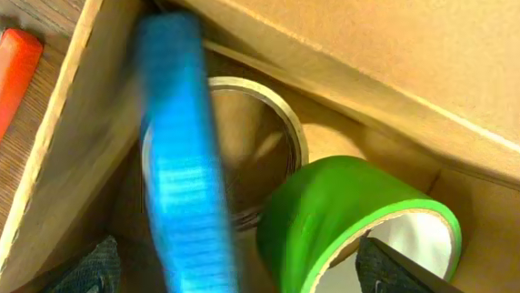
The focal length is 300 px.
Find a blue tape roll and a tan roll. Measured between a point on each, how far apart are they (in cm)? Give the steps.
Blue tape roll: at (184, 162), depth ≈ 10.0 cm
Tan roll: at (256, 144), depth ≈ 18.1 cm
Offset across the image ≈ 3.0 cm
Depth offset = 18.1 − 10.0 = 8.1 cm
Distance = √(offset across the image² + depth offset²) = √(3.0² + 8.1²) = 8.6 cm
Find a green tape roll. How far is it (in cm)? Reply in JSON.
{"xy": [343, 217], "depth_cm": 12.0}
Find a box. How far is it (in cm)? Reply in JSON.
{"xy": [70, 162], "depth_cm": 9.9}
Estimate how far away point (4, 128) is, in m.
0.171
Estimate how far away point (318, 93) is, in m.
0.145
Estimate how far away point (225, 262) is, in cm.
10.5
